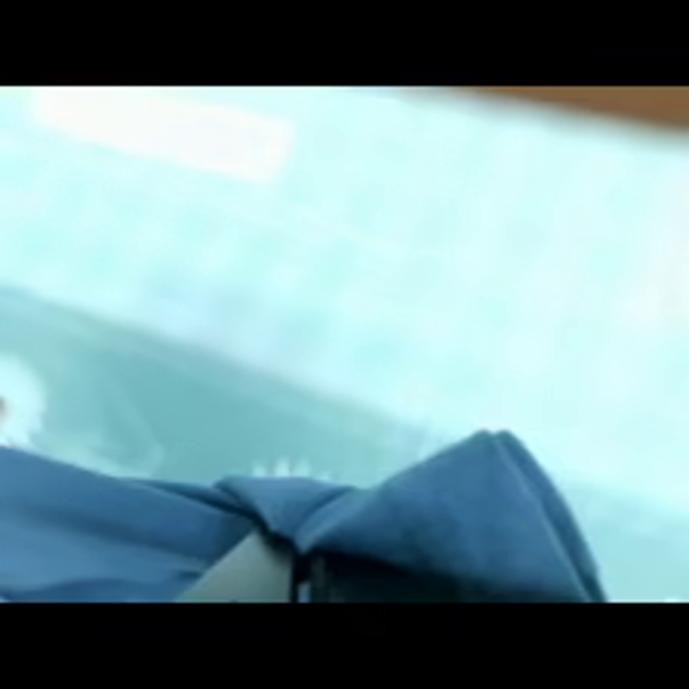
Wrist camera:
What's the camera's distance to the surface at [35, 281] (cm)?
Somewhere near 74.4 centimeters.
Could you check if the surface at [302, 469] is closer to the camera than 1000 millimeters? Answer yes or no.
Yes.
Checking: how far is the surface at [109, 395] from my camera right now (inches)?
Roughly 26.7 inches from the viewpoint.
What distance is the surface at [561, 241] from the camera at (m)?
The depth is 0.665 meters.
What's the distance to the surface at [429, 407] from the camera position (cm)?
Its depth is about 61.9 centimeters.
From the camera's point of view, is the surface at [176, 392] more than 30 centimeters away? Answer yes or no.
Yes.
